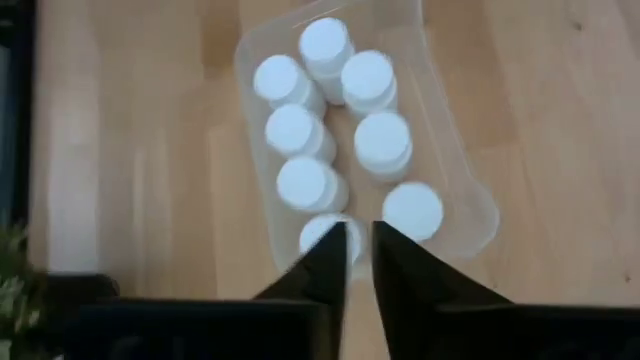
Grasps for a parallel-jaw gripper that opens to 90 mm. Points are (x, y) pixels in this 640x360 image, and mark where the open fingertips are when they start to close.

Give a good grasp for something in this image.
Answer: [[346, 161], [424, 142]]

